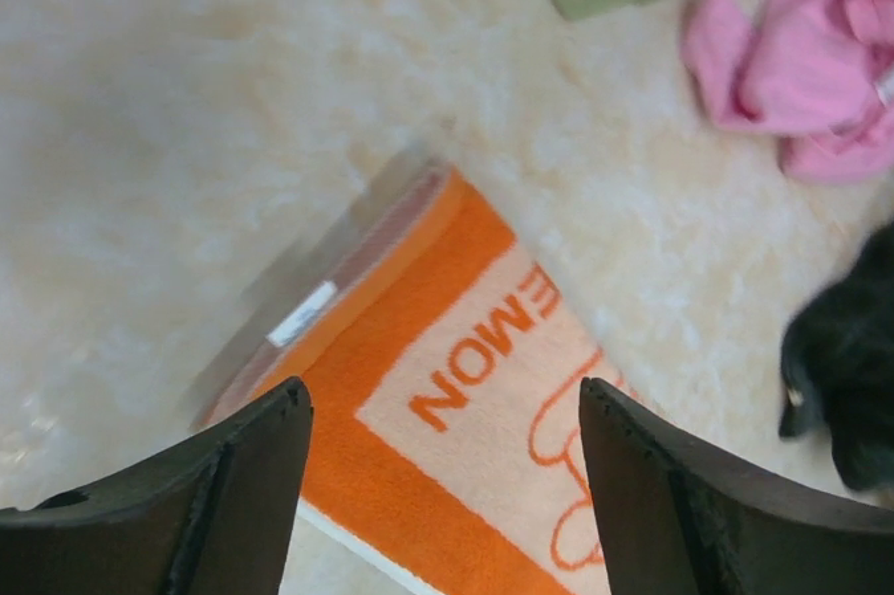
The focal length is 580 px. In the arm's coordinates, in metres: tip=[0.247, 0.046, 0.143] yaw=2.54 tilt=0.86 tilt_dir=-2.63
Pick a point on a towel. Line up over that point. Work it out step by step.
Towel: at (441, 351)
Going straight down, the gripper lands at: (325, 334)
Error right in the image ≈ 0.065 m
Error up in the image ≈ -0.016 m
Image right, in the arm's axes = (cos(yaw), sin(yaw)) = (cos(2.54), sin(2.54)) = (-0.824, 0.566)
Image up, in the arm's axes = (-sin(yaw), cos(yaw)) = (-0.566, -0.824)
Move = error right * image right + error up * image up = 0.065 * (-0.824, 0.566) + (-0.016) * (-0.566, -0.824) = (-0.045, 0.050) m
New position = tip + move = (0.247, 0.046) + (-0.045, 0.050) = (0.202, 0.096) m
Distance to move = sqrt((-0.045)^2 + 0.050^2) = 0.067 m
Lined up before the move (within 0.02 m)? 0.067 >= 0.02, so no
